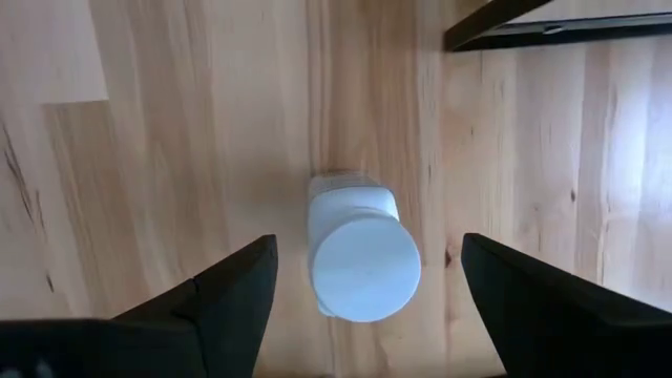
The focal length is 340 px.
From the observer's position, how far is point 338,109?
7.45 inches

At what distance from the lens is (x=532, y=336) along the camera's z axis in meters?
0.073

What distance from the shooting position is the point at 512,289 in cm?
8.0

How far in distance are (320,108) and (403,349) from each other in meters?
0.161

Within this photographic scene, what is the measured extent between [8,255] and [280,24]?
0.193 metres

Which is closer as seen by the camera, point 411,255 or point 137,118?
point 411,255

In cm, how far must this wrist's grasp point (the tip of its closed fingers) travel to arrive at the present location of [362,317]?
2.8

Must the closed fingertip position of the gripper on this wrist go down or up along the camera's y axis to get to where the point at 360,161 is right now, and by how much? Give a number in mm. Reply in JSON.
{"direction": "up", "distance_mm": 34}

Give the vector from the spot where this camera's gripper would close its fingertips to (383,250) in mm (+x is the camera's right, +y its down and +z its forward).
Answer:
(3, 3, 6)

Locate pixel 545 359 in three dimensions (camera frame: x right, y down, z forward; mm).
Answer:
(42, 35, 70)

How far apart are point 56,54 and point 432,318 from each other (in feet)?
0.842

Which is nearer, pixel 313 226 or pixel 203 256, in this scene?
pixel 313 226

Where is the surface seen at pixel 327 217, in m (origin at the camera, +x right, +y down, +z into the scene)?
(-0.006, 0.011, 0.127)

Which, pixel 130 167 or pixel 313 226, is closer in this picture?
pixel 313 226

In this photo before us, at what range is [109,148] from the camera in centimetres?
17.9

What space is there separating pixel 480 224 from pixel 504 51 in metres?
0.102

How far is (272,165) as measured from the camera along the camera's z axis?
19.1 centimetres

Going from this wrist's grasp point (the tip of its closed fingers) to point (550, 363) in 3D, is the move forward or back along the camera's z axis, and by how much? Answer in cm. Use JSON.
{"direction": "back", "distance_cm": 4.1}

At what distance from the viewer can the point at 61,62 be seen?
0.169 m

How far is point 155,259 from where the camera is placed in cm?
19.2

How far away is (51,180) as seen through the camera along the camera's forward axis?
0.586 feet

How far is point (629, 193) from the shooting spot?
219 millimetres

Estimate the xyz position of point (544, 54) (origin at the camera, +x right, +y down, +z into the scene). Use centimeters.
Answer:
(11.7, -7.8, 19.7)

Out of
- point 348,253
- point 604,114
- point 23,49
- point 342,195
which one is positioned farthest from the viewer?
point 604,114

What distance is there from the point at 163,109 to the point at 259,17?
0.070 meters

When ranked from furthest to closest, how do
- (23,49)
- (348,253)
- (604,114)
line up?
1. (604,114)
2. (23,49)
3. (348,253)

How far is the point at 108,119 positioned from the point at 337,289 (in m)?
0.153
